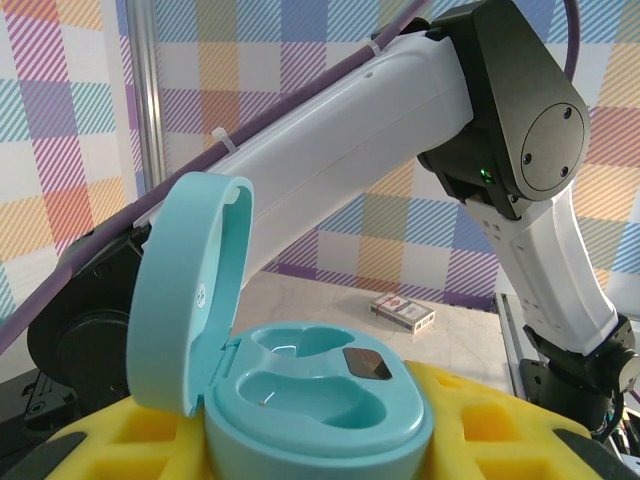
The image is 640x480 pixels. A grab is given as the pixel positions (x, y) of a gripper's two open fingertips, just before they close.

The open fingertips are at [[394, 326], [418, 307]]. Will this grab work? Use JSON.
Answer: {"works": true}

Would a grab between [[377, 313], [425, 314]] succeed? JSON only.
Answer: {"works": false, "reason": "too_narrow"}

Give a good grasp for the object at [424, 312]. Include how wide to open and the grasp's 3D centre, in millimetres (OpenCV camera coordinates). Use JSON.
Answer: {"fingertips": [[408, 333], [436, 316]], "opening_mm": 78, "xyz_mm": [171, 131, 615]}

